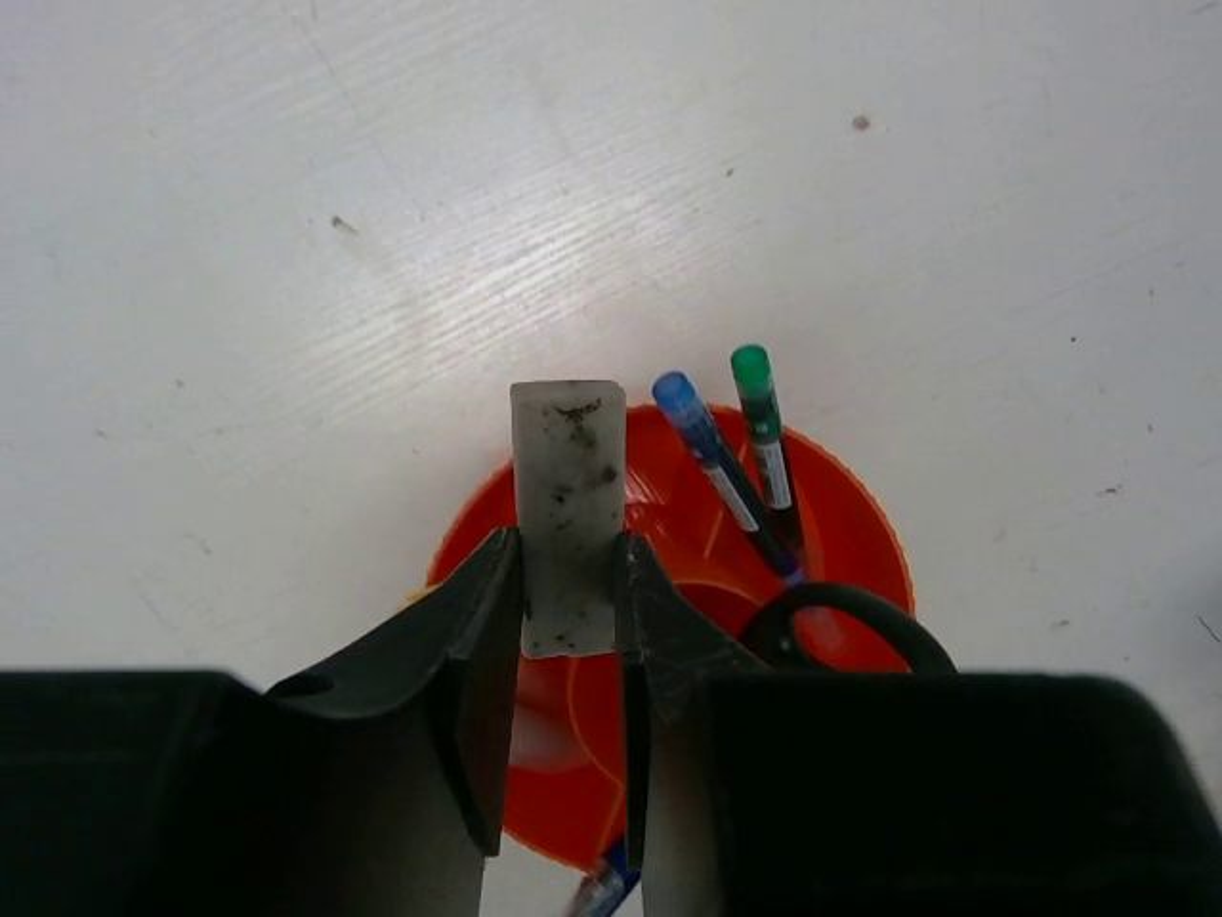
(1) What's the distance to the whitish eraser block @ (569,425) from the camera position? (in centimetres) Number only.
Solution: 13.3
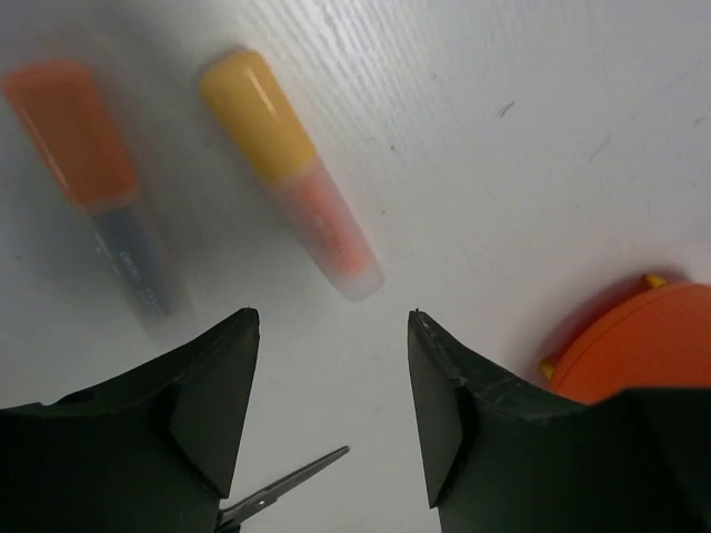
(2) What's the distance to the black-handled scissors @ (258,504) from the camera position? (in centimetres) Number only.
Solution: 29.9
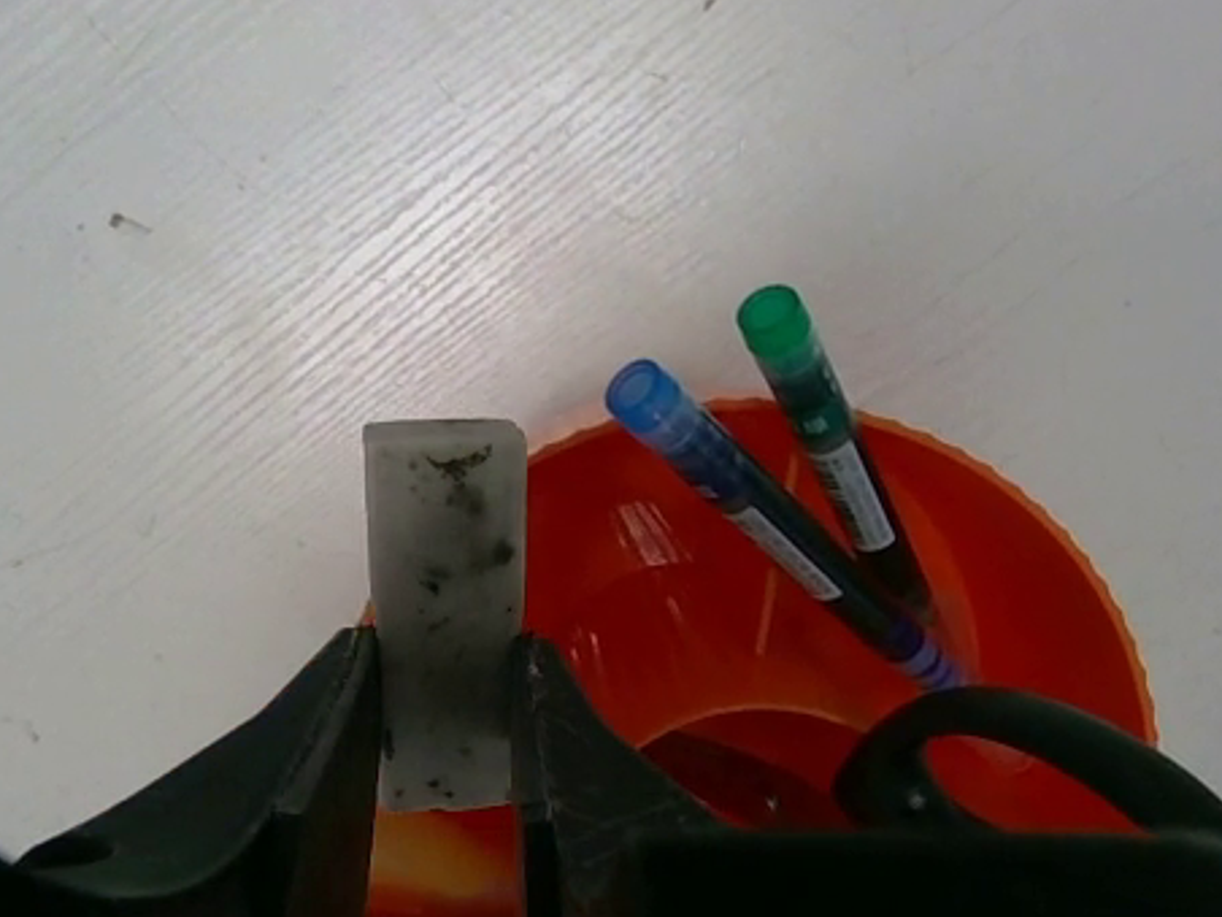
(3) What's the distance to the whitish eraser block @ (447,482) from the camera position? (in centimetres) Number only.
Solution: 13.1
